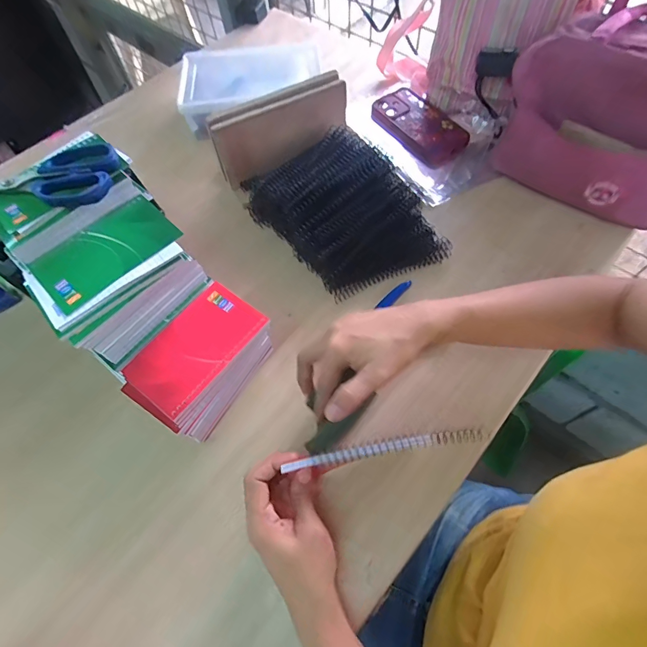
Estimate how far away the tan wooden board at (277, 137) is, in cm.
55.8
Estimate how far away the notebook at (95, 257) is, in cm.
38.9
